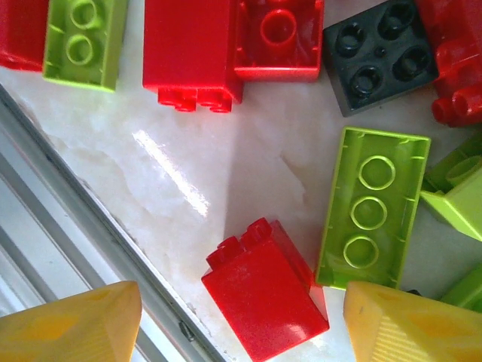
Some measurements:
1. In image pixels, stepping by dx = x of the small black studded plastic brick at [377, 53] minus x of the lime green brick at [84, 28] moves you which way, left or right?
right
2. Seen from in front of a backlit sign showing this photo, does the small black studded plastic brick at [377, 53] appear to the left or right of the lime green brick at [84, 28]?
right
